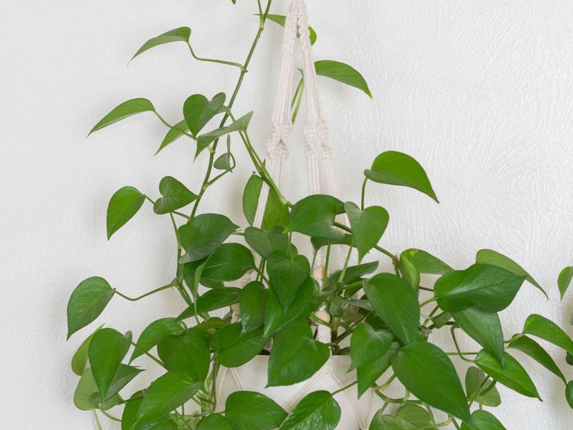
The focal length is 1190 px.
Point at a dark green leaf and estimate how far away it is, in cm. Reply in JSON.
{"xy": [431, 377], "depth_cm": 111.0}
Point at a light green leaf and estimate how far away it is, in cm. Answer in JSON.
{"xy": [400, 172], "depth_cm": 117.0}
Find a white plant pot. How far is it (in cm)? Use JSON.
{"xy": [289, 400], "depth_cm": 123.6}
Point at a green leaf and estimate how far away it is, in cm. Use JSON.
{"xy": [477, 288], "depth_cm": 115.8}
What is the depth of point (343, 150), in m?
1.459
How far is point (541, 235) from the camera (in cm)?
145.6
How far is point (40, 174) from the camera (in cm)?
146.5
